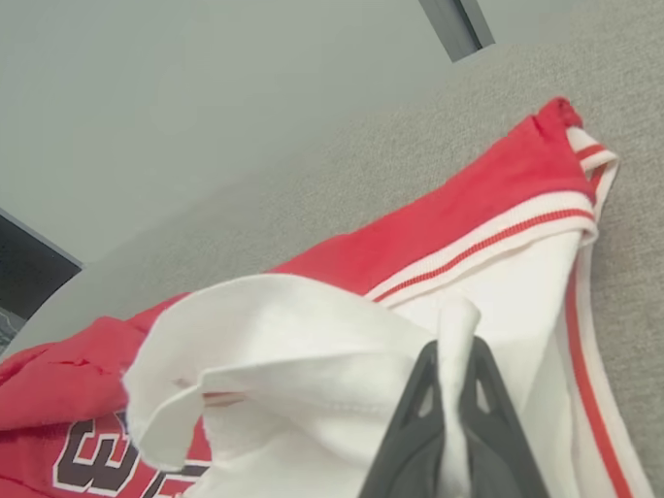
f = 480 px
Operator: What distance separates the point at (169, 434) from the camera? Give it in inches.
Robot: 5.6
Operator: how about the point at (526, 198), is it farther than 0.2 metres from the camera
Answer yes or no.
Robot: No
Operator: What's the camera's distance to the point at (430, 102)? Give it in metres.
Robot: 0.305
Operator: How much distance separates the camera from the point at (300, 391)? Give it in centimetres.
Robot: 12.3
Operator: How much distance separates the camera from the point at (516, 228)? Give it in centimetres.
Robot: 12.8
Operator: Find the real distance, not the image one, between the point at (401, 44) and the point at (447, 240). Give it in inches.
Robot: 23.5
